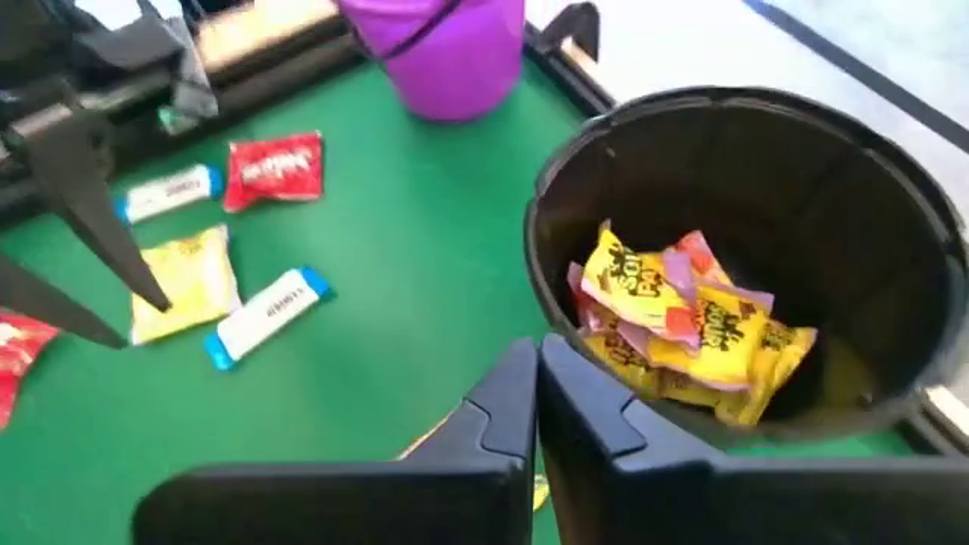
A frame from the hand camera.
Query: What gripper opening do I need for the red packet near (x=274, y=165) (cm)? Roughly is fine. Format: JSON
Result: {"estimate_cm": 8}
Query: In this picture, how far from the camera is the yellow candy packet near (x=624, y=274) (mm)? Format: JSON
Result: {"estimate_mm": 282}
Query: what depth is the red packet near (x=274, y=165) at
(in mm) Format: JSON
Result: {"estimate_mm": 427}
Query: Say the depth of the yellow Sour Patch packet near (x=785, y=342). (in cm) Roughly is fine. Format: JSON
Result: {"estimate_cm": 28}
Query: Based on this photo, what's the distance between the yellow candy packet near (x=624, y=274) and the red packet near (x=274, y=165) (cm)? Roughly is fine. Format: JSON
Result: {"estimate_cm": 32}
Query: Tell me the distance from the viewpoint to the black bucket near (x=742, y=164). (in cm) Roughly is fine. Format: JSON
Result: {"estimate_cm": 28}
